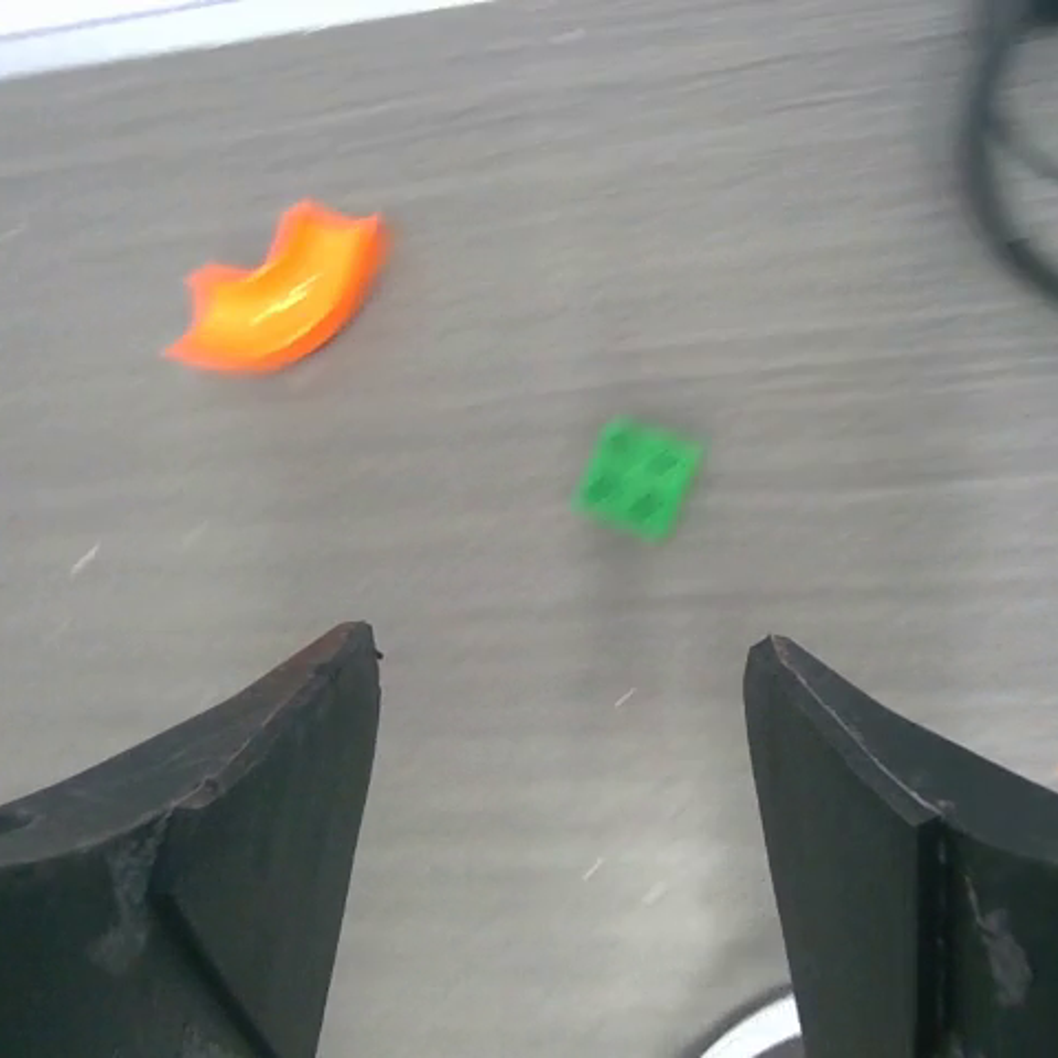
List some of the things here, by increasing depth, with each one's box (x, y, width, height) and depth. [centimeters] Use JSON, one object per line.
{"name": "green toy block", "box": [575, 417, 128, 123], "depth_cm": 31.6}
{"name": "orange curved plastic piece", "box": [168, 201, 218, 172], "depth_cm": 34.8}

